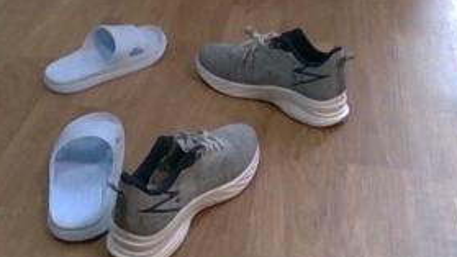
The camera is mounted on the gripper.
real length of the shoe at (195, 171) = 23.5 centimetres
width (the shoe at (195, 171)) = 8.8 centimetres
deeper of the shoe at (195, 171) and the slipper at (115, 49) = the slipper
